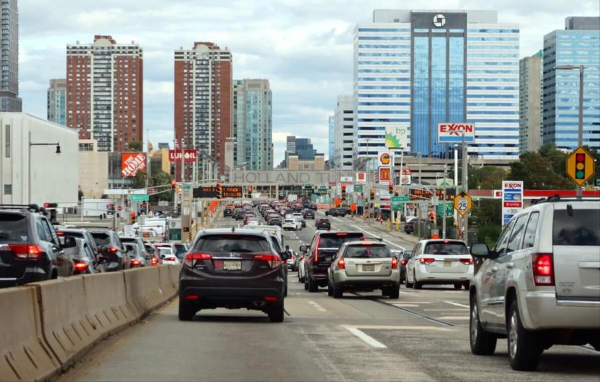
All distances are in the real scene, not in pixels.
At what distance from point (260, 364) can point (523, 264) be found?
309cm

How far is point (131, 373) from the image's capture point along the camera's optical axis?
10406 millimetres

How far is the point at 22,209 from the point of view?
671 inches

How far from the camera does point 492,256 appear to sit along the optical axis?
39.6 feet

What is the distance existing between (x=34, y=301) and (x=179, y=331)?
5558 mm

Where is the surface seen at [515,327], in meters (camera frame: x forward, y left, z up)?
(10.73, -2.29, -1.45)

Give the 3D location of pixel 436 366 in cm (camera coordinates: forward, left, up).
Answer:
(1119, -152, -195)

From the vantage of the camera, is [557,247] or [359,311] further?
[359,311]

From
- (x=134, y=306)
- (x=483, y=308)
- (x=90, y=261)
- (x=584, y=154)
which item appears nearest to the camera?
(x=483, y=308)

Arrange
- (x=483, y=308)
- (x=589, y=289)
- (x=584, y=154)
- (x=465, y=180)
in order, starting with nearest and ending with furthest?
(x=589, y=289)
(x=483, y=308)
(x=584, y=154)
(x=465, y=180)

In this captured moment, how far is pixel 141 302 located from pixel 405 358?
8.97 m

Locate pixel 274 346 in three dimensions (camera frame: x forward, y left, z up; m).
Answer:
(13.23, 0.34, -2.05)

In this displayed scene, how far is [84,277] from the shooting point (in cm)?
1362

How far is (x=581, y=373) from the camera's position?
1068cm

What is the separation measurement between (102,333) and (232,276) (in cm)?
359

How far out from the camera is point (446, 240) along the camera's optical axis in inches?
1300

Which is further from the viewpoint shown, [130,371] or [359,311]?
[359,311]

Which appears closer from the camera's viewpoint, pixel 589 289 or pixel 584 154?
pixel 589 289

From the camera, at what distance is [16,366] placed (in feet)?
28.6

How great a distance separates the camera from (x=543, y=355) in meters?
12.6

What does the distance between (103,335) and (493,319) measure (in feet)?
18.4

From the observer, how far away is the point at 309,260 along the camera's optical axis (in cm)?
3306

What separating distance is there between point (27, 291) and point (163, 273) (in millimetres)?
17048
